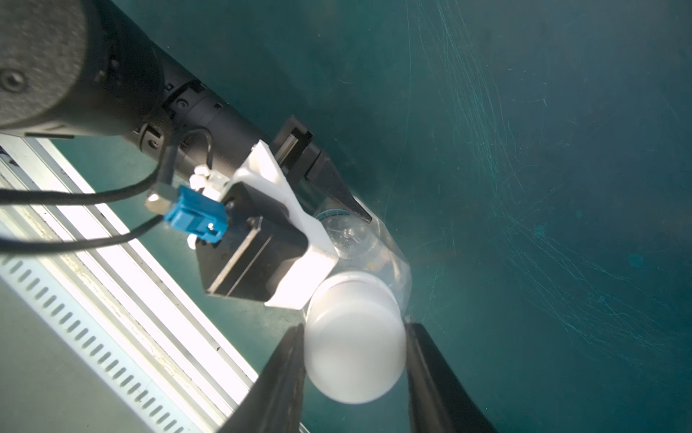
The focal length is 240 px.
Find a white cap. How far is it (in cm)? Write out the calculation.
Location: (354, 348)
Endpoints: (304, 342), (406, 342)
Span in the image = 406 − 304 = 102 px
Actual span ≈ 3.6 cm
Distance from the camera = focal length × actual span / span in the image = 240 × 3.6 / 102 = 8.5 cm
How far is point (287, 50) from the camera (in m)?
0.23
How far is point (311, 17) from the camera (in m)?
0.23
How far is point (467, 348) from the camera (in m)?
0.28
